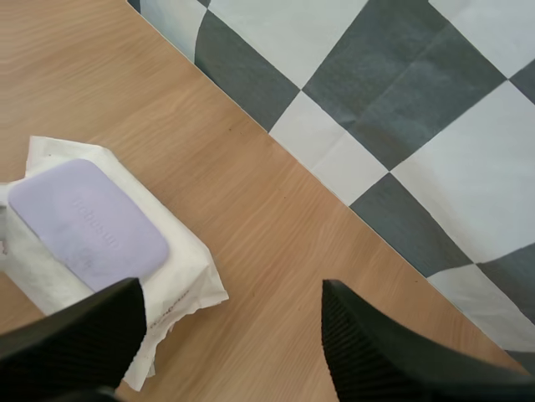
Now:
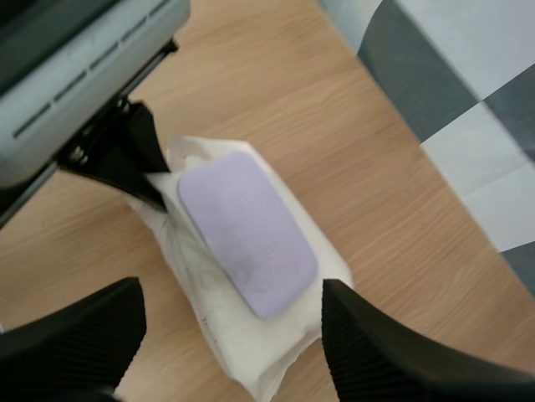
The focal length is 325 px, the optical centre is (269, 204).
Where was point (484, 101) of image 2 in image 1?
[302, 90]
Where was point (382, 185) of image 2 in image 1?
[243, 174]
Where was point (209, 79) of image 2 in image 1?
[51, 108]
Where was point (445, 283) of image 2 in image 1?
[312, 241]
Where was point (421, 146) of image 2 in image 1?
[269, 134]
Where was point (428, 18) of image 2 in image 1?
[244, 28]
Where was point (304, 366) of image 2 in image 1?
[208, 345]
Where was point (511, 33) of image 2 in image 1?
[304, 35]
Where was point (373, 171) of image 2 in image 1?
[232, 163]
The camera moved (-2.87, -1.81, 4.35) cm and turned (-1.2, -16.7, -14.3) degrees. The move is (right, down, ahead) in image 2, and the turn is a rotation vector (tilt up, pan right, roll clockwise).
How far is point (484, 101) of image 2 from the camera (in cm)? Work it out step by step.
Match in image 1: (302, 90)
Lens distortion: small
Without the rotation = (302, 90) rotated by (1.2, 16.7, 14.3) degrees = (435, 97)
Shift in x = 435 - 484 = -49 px
Pixels from centre = 435 - 269 = 166 px
Depth = (focal length * move right - pixels from centre * move ahead) / shift = (325 * (-2.87) - 166 * 4.35) / (-49) = (-932.75 - 722.1) / (-49) = -1654.85 / (-49) = 33.8 cm
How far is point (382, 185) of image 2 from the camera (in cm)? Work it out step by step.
Match in image 1: (243, 174)
Lens distortion: small
Without the rotation = (243, 174) rotated by (1.2, 16.7, 14.3) degrees = (347, 173)
Shift in x = 347 - 382 = -35 px
Pixels from centre = 347 - 269 = 78 px
Depth = (focal length * move right - pixels from centre * move ahead) / shift = (325 * (-2.87) - 78 * 4.35) / (-35) = (-932.75 - 339.3) / (-35) = -1272.05 / (-35) = 36.3 cm
